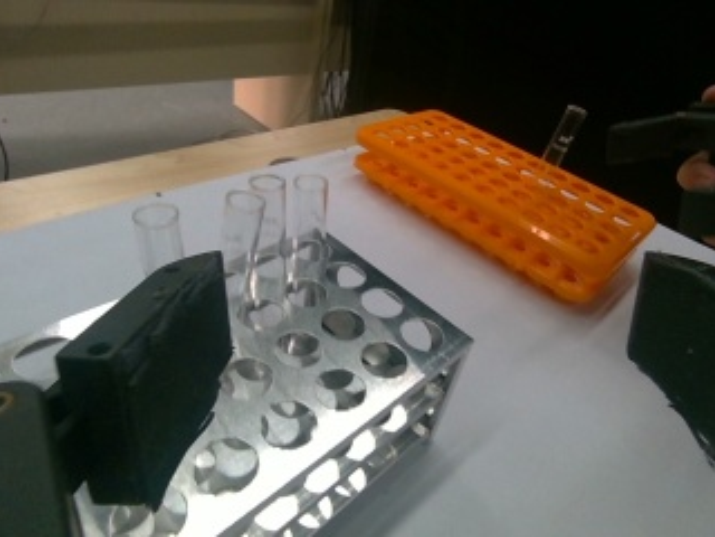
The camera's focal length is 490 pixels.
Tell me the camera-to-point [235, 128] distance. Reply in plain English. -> The depth is 2140 mm.
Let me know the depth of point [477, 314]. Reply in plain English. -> It's roughly 333 mm from the lens.
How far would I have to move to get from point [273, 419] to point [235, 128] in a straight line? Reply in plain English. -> About 2146 mm.
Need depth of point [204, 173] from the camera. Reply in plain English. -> Maybe 465 mm.
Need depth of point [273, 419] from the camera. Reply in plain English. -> I'd say 160 mm.
